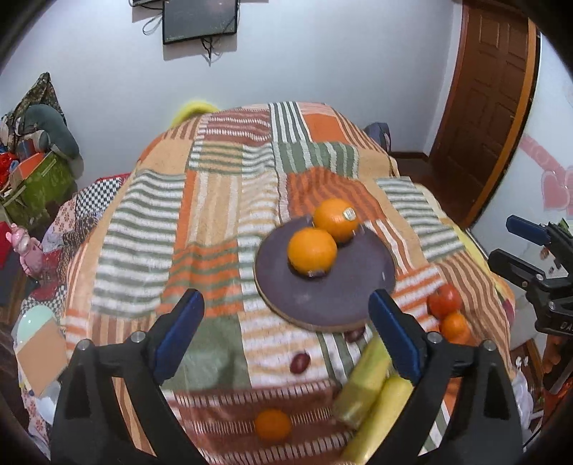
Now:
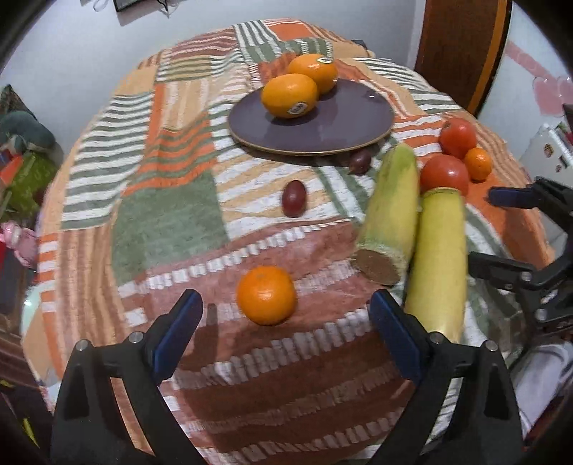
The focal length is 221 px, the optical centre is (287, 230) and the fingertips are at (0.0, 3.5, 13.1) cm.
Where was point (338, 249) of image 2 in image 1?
[322, 402]
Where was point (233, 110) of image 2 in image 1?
[259, 251]
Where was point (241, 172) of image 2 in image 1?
[262, 328]
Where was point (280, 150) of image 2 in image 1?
[296, 322]
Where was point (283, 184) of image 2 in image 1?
[293, 350]
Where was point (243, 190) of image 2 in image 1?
[263, 344]
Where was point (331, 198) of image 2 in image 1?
[326, 365]
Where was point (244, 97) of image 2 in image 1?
[270, 232]
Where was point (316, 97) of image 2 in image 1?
[333, 260]
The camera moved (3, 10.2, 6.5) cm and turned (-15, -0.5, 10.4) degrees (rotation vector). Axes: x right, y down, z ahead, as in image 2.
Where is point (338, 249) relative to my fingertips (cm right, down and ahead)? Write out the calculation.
Same point in image 1: (322, 402)
Lens distortion: too large to triangulate
Depth ≈ 14.1 cm
Right of the camera = (x - centre x) × depth / focal length = (338 - 287) × 14.1 / 221 = 3.3 cm
Down from the camera = (y - centre y) × depth / focal length = (249 - 230) × 14.1 / 221 = 1.2 cm
Offset = (right, down, depth) - fingertips = (3.3, 1.2, 14.1) - (0.0, 3.5, 13.1) = (3.3, -2.3, 1.0) cm
Is that point where the fingertips would close? no
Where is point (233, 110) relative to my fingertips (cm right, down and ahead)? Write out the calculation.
Same point in image 1: (259, 251)
Lens distortion: too large to triangulate
Depth ≈ 23.6 cm
Right of the camera ≈ -6.6 cm
Down from the camera ≈ -14.8 cm
Offset = (right, down, depth) - fingertips = (-6.6, -14.8, 23.6) - (0.0, 3.5, 13.1) = (-6.6, -18.3, 10.5) cm
Is that point where the fingertips would close? no
